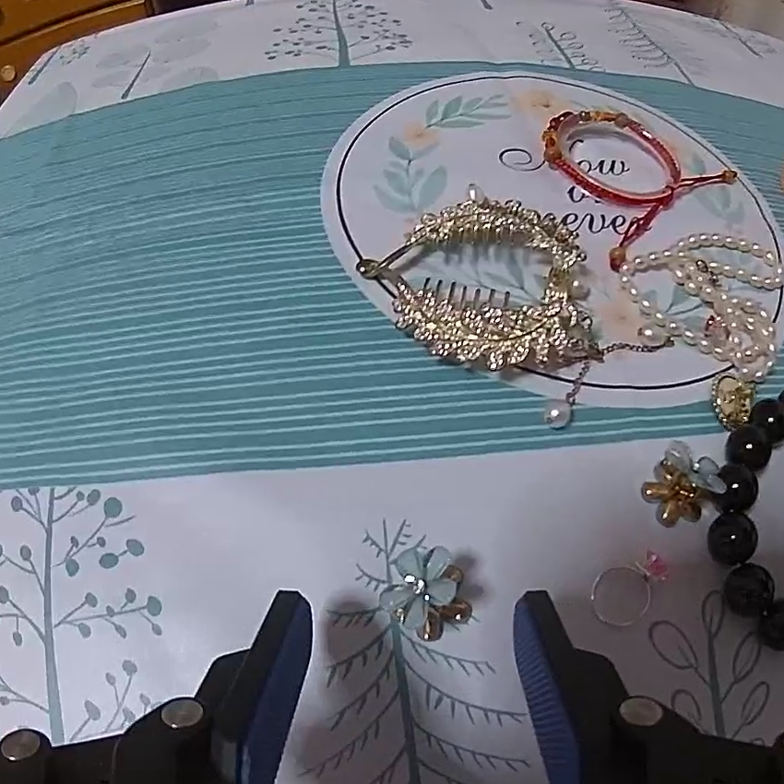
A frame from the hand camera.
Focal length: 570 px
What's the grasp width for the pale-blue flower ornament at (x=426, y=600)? To grasp the pale-blue flower ornament at (x=426, y=600), the gripper must open about 0.021 m.
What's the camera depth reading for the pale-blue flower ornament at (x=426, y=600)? The estimated depth of the pale-blue flower ornament at (x=426, y=600) from the camera is 0.143 m.
